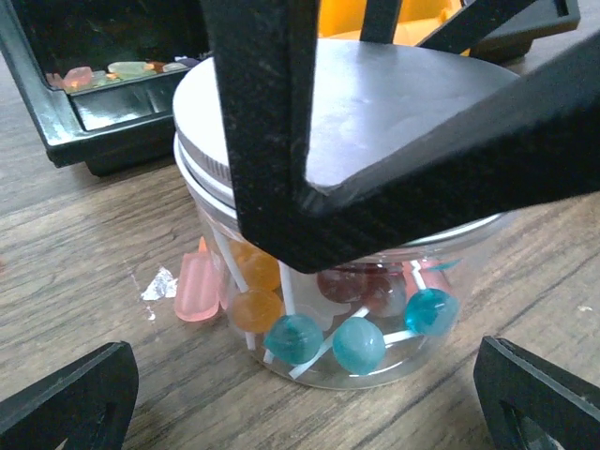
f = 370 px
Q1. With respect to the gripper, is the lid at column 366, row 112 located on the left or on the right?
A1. right

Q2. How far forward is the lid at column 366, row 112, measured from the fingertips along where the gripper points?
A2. roughly 0.8 centimetres

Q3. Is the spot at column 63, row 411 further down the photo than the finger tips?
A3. yes

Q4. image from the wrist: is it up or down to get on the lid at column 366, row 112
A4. up

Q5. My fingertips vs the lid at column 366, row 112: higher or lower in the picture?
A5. lower

